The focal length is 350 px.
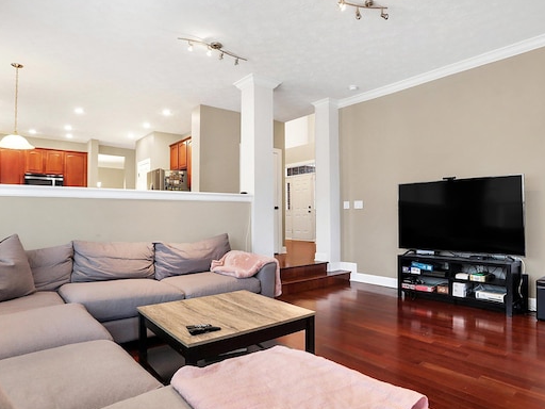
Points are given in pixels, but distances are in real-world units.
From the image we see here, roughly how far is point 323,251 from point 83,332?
3987mm

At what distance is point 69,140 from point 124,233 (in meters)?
6.01

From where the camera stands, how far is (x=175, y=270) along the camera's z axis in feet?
11.5

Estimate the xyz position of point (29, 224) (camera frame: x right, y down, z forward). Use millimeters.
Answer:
(-2197, 183, 3374)

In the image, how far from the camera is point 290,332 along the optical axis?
7.06ft

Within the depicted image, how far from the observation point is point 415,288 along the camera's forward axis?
4.07 m

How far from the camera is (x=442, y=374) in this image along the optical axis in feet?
7.08

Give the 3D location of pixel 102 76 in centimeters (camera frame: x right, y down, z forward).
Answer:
(-218, -166, 478)

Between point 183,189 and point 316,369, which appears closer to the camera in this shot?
point 316,369

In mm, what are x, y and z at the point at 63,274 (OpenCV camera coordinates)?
(-1759, 594, 3108)

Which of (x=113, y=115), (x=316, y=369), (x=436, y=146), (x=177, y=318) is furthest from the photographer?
(x=113, y=115)

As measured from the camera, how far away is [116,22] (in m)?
3.43

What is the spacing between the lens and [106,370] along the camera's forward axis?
4.70 feet

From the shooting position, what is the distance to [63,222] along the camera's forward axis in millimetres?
3534

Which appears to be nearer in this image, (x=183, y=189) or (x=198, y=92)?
(x=198, y=92)

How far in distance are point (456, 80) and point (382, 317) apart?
2.98 metres

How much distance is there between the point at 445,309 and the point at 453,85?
2672mm

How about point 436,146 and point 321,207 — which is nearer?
point 436,146

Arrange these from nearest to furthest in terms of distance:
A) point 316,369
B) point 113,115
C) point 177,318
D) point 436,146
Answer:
point 316,369 → point 177,318 → point 436,146 → point 113,115

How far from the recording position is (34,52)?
416 cm

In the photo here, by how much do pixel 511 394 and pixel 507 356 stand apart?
598 millimetres

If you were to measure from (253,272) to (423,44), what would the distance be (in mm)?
2968

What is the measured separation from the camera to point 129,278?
10.8 ft
